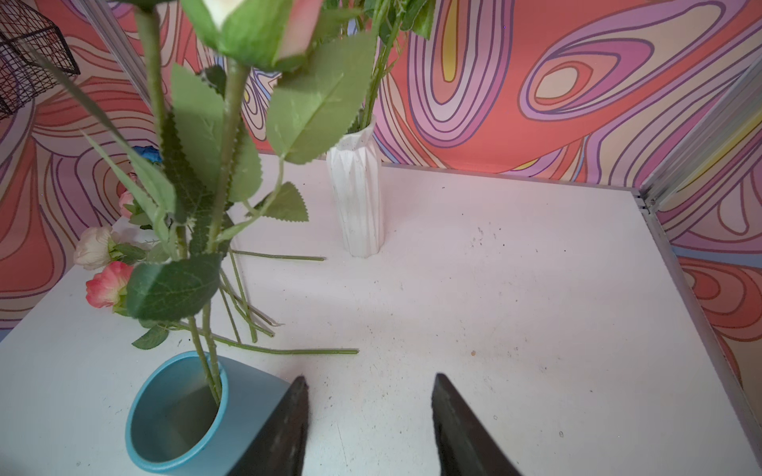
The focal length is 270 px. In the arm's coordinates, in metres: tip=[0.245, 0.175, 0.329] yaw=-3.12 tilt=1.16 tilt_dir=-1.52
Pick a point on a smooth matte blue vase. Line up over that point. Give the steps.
Smooth matte blue vase: pixel (165, 412)
Spot straight below the gripper: (384, 451)
Offset right in the picture ~ -0.176 m
Offset up in the picture ~ 0.014 m
Picture right, in the arm's axes = (cos(yaw), sin(yaw)) = (cos(-3.12), sin(-3.12)) = (-1.000, -0.022)
Picture up, in the arm's axes = (-sin(yaw), cos(yaw)) = (0.022, -1.000)
Move = offset right * picture right + offset up * picture up = -0.176 * (-1.000, -0.022) + 0.014 * (0.022, -1.000) = (0.176, -0.010) m
Goal = tip + move = (0.245, 0.175) + (0.176, -0.010) = (0.421, 0.165) m
Distance to move = sqrt(0.176**2 + (-0.010)**2) = 0.176 m
Lined up before moving (within 0.02 m)? 0.176 >= 0.02, so no
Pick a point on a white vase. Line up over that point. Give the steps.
White vase: pixel (353, 157)
Spot straight below the gripper: (384, 451)
Offset right in the picture ~ -0.030 m
Offset up in the picture ~ 0.287 m
Picture right, in the arm's axes = (cos(yaw), sin(yaw)) = (cos(-3.12), sin(-3.12)) = (-1.000, -0.022)
Picture up, in the arm's axes = (-sin(yaw), cos(yaw)) = (0.022, -1.000)
Move = offset right * picture right + offset up * picture up = -0.030 * (-1.000, -0.022) + 0.287 * (0.022, -1.000) = (0.036, -0.286) m
Goal = tip + move = (0.245, 0.175) + (0.036, -0.286) = (0.281, -0.111) m
Distance to move = sqrt(0.036**2 + (-0.286)**2) = 0.288 m
Lined up before moving (within 0.02 m)? 0.288 >= 0.02, so no
